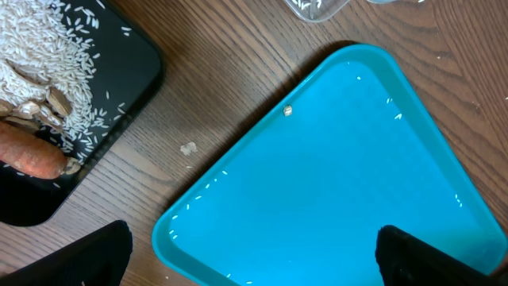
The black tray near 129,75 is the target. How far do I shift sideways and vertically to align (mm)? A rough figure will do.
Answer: 102 millimeters left and 30 millimeters up, then it's aligned.
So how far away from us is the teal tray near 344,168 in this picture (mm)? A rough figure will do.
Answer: Around 280 millimeters.
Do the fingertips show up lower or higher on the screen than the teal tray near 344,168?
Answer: The fingertips are lower in the picture.
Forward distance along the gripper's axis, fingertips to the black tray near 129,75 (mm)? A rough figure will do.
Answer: 144 millimeters in the pointing direction.
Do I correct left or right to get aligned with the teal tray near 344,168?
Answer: From what I can see, right.
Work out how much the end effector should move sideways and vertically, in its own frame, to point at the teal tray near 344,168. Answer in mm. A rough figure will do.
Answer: To line the gripper up with the teal tray near 344,168 in its own frame, it should move 98 millimeters right and 75 millimeters down.
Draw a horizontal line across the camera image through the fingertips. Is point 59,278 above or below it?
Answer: Point 59,278 appears below the fingertips in the camera image.
